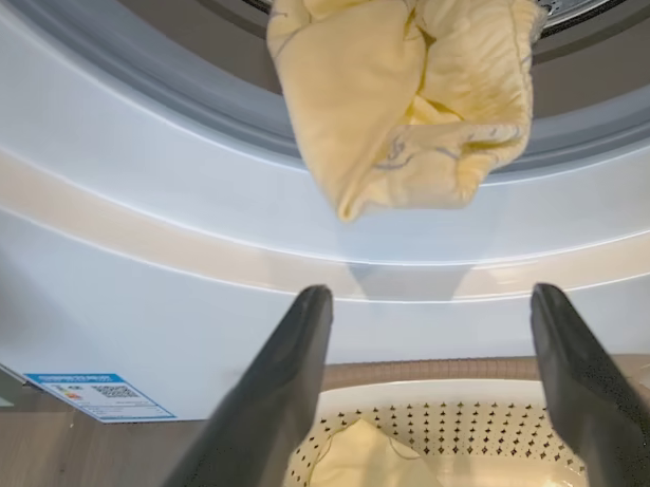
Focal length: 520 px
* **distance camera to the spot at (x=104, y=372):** 40 cm
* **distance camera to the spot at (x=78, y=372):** 41 cm
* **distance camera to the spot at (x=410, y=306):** 30 cm
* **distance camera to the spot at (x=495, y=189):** 23 cm
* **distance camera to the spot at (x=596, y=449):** 7 cm
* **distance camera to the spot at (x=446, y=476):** 44 cm
